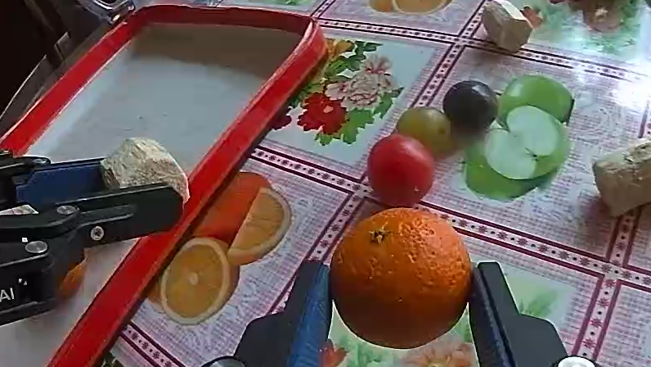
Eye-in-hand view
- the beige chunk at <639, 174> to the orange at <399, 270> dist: 13.1 cm
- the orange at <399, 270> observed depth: 11.1 cm
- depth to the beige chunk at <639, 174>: 19.2 cm
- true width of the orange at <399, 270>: 3.3 cm
